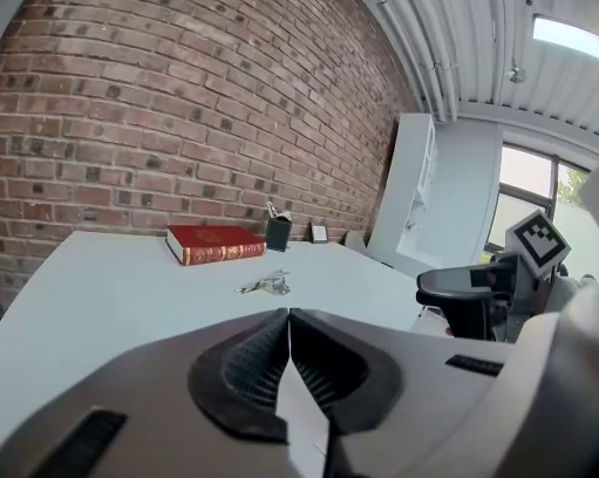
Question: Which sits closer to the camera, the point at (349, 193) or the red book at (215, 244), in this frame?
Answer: That's the red book at (215, 244).

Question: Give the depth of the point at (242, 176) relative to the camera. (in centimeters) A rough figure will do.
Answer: Around 59 centimeters.

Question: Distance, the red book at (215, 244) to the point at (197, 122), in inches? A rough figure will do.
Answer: Somewhere around 15 inches.

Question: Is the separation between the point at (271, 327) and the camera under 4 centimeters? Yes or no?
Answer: no

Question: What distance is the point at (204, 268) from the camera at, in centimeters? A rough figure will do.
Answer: The depth is 39 centimeters.

